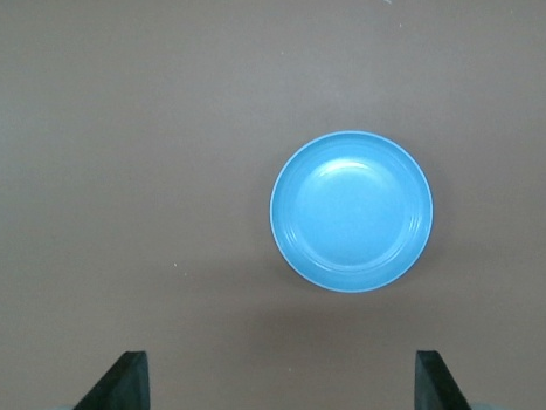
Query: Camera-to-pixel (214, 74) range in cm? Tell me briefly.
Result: Roughly 57 cm.
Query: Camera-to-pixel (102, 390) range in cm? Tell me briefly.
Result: Roughly 13 cm.
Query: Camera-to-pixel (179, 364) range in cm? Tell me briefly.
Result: Roughly 62 cm.
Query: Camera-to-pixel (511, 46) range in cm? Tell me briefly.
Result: Roughly 53 cm.
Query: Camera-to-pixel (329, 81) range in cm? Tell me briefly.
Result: Roughly 56 cm.
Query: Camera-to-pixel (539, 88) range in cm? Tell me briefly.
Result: Roughly 53 cm.
